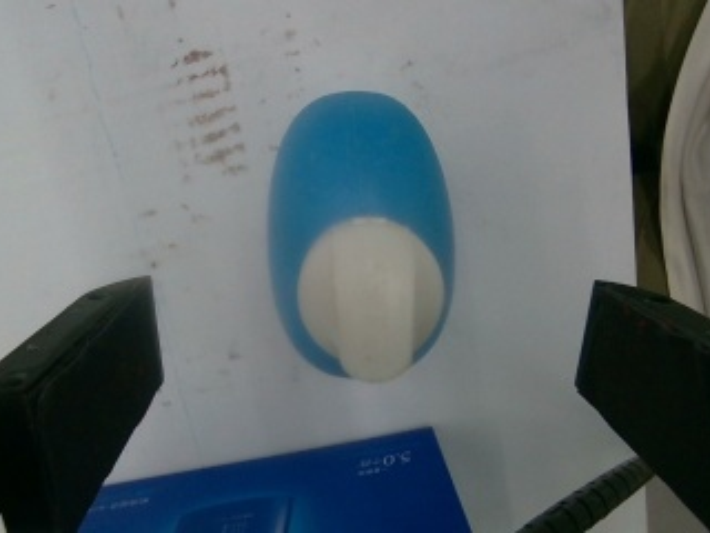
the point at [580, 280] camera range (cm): 31
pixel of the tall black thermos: not visible
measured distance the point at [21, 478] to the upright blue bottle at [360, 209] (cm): 8
